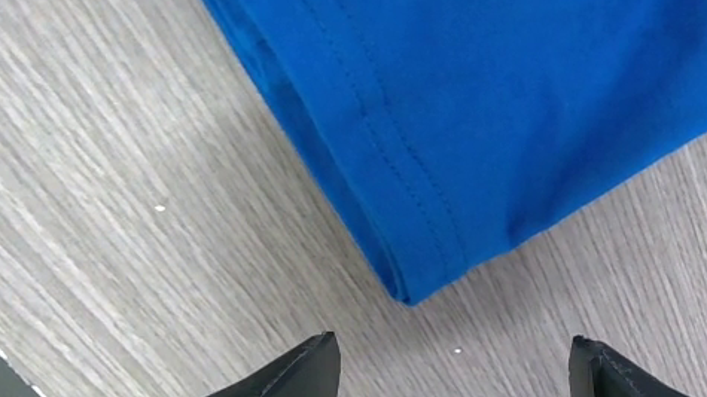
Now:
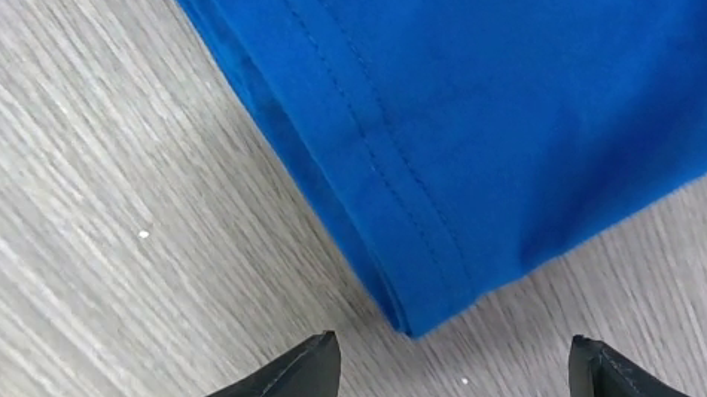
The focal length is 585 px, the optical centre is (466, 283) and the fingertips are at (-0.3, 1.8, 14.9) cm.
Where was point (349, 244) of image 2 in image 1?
[351, 216]
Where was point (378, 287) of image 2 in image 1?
[379, 256]
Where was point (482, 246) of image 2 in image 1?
[473, 219]
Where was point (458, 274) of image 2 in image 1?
[452, 244]
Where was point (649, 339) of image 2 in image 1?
[629, 312]
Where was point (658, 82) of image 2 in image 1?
[631, 68]
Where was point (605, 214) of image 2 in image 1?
[585, 190]
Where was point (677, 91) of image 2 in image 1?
[648, 75]
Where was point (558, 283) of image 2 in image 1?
[544, 257]
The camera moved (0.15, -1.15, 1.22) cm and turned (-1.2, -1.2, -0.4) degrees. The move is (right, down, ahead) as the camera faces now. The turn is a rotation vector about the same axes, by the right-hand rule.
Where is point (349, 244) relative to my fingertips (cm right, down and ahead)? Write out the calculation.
Same point in image 1: (351, 216)
Lens distortion: small
With the camera's turn undone = (351, 216) rotated by (1.2, 1.2, 0.4) degrees = (364, 203)
Shift in y = 203 - 244 = -41 px
Pixels from centre = 203 - 283 = -80 px
Depth = (focal length * move down - pixels from centre * move ahead) / shift = (585 * (-1.15) - (-80) * 1.22) / (-41) = (-672.75 - (-97.6)) / (-41) = -575.15 / (-41) = 14.0 cm
Right of the camera = (x - centre x) * depth / focal length = (349 - 466) * 14.0 / 585 = -2.8 cm
Down from the camera = (y - centre y) * depth / focal length = (244 - 283) * 14.0 / 585 = -0.9 cm
From the fingertips = (right, down, depth) - fingertips = (-2.8, -0.9, 14.0) - (-0.3, 1.8, 14.9) = (-2.5, -2.7, -0.9) cm
If I closed now, would that point be between the fingertips? no
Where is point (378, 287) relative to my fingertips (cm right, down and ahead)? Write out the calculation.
Same point in image 1: (379, 256)
Lens distortion: small
With the camera's turn undone = (379, 256) rotated by (1.2, 1.2, 0.4) degrees = (392, 243)
Shift in y = 243 - 287 = -44 px
Pixels from centre = 243 - 283 = -40 px
Depth = (focal length * move down - pixels from centre * move ahead) / shift = (585 * (-1.15) - (-40) * 1.22) / (-44) = (-672.75 - (-48.8)) / (-44) = -623.95 / (-44) = 14.2 cm
Right of the camera = (x - centre x) * depth / focal length = (378 - 466) * 14.2 / 585 = -2.1 cm
Down from the camera = (y - centre y) * depth / focal length = (287 - 283) * 14.2 / 585 = 0.1 cm
From the fingertips = (right, down, depth) - fingertips = (-2.1, 0.1, 14.2) - (-0.3, 1.8, 14.9) = (-1.8, -1.7, -0.7) cm
If I closed now, would that point be between the fingertips? maybe
